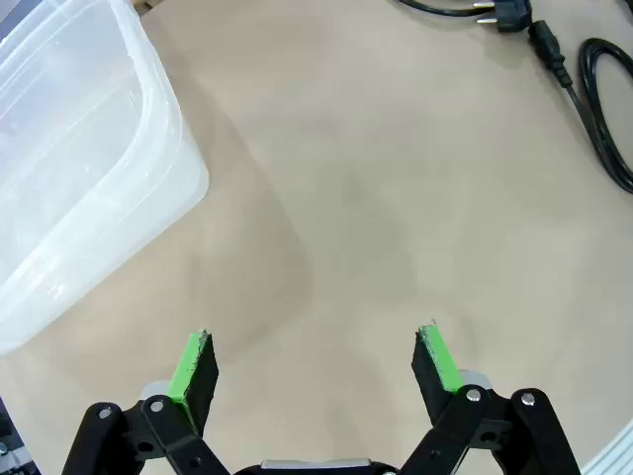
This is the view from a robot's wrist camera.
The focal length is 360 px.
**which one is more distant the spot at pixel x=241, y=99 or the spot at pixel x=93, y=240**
spot at pixel x=241, y=99

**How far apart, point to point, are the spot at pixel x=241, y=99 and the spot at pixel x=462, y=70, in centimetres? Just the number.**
17.9

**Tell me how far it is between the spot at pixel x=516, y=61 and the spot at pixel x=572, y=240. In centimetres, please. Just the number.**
15.6

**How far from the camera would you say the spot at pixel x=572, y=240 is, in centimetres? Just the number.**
22.5

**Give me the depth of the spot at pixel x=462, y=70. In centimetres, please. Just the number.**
24.8

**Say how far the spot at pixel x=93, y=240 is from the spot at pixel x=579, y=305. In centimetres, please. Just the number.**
33.0

